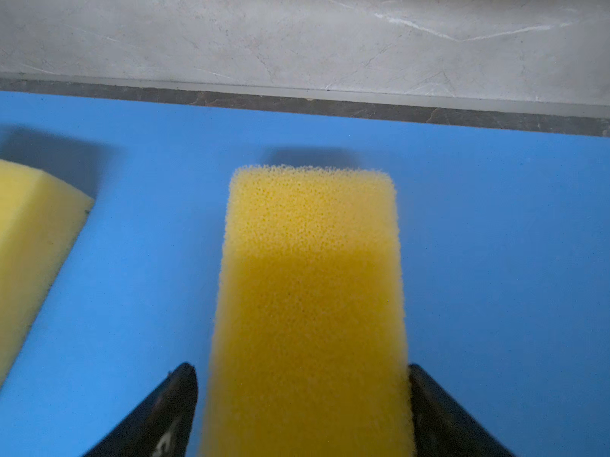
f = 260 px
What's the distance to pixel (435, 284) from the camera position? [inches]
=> About 4.8 inches
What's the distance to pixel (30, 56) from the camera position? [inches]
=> About 13.4 inches
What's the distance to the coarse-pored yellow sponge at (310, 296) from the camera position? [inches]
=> About 3.6 inches
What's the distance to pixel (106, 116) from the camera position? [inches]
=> About 5.9 inches
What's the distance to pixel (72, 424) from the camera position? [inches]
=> About 4.1 inches
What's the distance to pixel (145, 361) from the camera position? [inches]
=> About 4.3 inches
